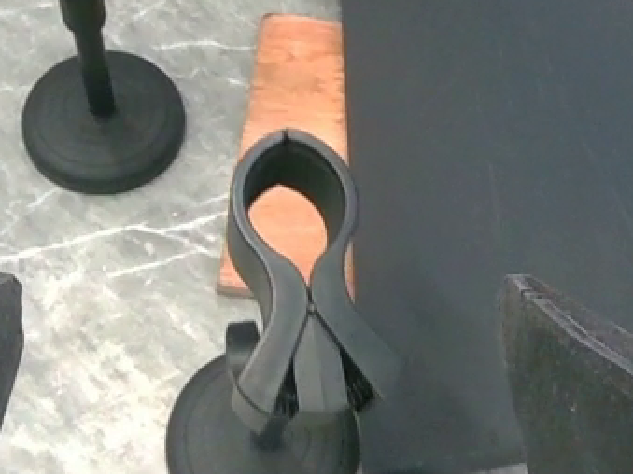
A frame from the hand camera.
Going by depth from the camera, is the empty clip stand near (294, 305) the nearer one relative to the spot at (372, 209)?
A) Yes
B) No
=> A
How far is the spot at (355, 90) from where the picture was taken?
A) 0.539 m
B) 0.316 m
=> A
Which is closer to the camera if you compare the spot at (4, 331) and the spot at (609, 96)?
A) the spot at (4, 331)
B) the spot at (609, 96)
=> A
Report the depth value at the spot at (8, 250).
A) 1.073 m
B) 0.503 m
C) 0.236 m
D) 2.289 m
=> B
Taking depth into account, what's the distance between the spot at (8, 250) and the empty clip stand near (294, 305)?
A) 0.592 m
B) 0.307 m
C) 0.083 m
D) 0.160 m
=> B
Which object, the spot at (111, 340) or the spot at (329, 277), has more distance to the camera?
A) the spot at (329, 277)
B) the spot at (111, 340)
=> B
